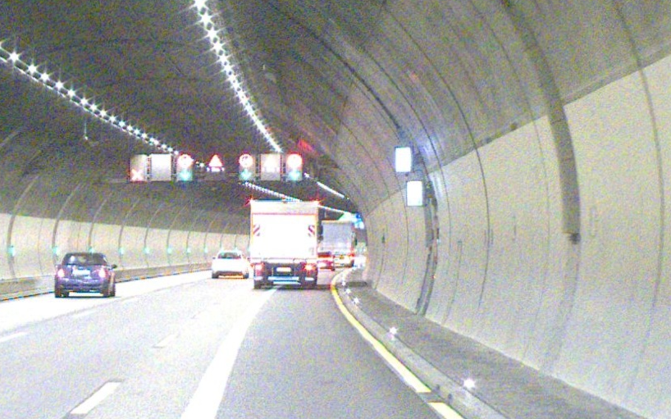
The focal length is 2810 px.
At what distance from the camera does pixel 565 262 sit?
3527 centimetres

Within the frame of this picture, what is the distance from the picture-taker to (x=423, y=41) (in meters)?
46.3

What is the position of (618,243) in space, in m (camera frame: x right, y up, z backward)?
(2.99, -0.35, -29.70)

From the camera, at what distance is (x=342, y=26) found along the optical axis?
58983mm

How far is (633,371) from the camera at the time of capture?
26.5m

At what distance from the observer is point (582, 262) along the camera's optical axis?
33124 mm

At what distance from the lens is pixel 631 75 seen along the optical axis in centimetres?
2689

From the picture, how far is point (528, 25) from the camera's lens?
33013 mm

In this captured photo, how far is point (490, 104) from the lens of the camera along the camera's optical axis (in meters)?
42.9

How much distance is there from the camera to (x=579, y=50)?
29.8m
